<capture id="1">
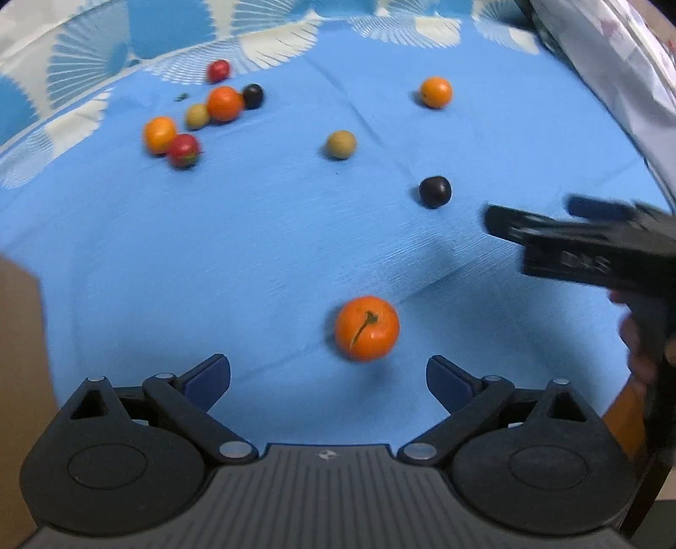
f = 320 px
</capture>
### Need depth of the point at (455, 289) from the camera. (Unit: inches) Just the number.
8.3

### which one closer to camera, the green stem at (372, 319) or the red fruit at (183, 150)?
green stem

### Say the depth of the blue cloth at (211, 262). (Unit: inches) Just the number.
8.4

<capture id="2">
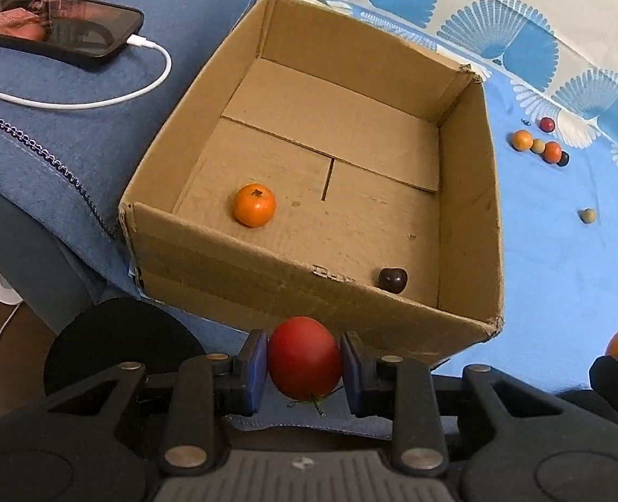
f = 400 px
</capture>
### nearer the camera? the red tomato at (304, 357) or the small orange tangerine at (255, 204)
red tomato

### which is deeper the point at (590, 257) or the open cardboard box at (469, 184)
point at (590, 257)

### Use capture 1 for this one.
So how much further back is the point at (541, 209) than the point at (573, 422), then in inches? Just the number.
7.7

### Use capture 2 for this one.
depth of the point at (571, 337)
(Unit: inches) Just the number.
17.6

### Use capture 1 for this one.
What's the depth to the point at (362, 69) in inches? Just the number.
12.9

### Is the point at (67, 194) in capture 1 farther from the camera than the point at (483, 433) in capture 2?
Yes

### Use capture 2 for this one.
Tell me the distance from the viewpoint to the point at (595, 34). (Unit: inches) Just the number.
23.4

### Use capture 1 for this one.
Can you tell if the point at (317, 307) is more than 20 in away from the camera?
No

